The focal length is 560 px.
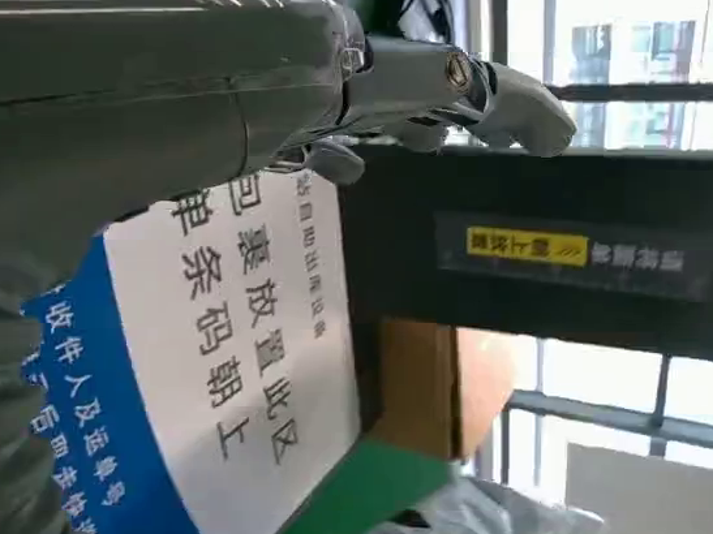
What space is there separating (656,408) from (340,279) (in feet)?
7.225

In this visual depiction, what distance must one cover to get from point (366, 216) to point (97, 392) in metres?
0.238

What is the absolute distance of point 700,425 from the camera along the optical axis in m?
2.143

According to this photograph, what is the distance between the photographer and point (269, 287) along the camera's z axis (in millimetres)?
416

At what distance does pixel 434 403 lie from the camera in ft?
1.806

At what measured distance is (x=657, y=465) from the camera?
6.657ft

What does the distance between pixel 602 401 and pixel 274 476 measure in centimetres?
224.3

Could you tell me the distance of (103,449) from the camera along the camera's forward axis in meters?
0.312

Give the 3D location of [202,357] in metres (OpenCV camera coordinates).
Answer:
(-0.096, 0.058, 0.368)

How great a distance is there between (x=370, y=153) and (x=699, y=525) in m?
2.320

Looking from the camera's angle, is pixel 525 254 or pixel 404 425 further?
pixel 404 425

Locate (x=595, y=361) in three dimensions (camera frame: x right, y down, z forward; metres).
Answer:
(1.029, 0.409, 2.288)

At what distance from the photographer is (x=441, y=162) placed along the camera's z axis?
0.417m

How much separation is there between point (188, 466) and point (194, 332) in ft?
0.280

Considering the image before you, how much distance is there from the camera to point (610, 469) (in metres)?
2.113

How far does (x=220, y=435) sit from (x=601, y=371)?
224.6 cm

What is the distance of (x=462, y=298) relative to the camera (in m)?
0.443

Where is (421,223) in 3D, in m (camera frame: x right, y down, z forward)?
(0.052, -0.034, 0.441)

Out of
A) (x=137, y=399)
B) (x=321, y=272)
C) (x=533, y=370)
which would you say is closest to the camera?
(x=137, y=399)

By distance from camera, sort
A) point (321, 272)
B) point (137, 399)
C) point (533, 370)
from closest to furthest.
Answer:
point (137, 399), point (321, 272), point (533, 370)

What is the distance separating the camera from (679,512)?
2.015 meters

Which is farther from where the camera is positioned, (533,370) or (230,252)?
(533,370)

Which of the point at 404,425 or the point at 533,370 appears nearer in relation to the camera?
the point at 404,425
